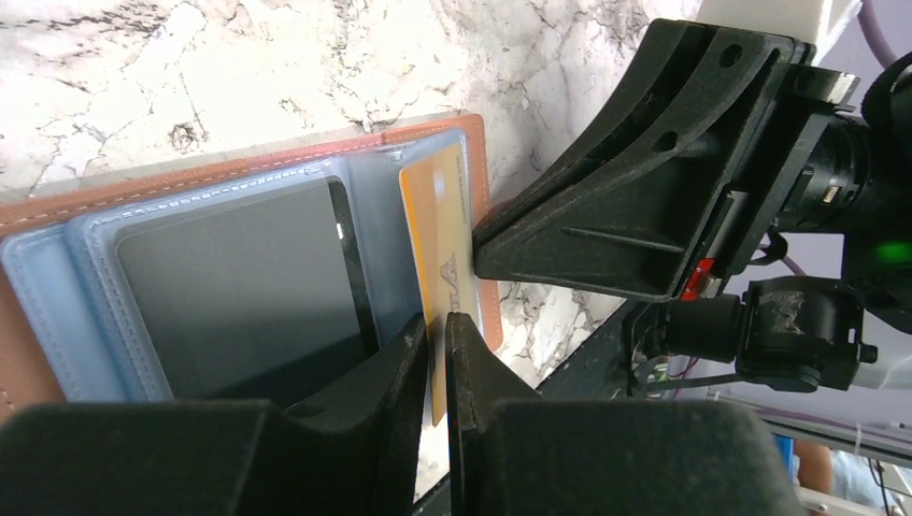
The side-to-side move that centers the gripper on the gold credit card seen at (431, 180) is 2 mm to the left.
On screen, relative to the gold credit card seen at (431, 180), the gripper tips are lower.
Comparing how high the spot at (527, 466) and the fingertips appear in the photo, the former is lower.
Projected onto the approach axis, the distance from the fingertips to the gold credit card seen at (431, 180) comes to 37 mm.
